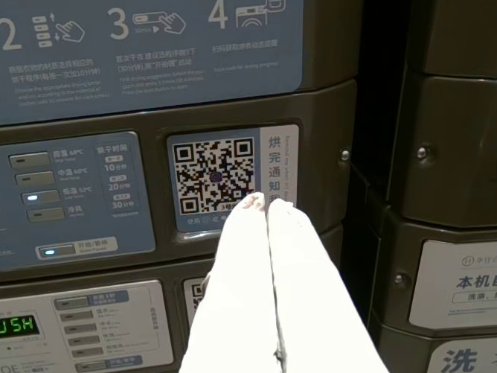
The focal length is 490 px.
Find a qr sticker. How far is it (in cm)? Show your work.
Location: (216, 179)
Endpoints: (176, 179), (254, 172)
Size in the image = sqrt((254 - 176)^2 + (179 - 172)^2) = 78 px
Actual size: about 6.2 cm
Depth = focal length * actual size / size in the image = 490 * 6.2 / 78 = 38.9 cm
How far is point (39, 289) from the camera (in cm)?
41.7
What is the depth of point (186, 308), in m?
0.459
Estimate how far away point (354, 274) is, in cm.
54.5
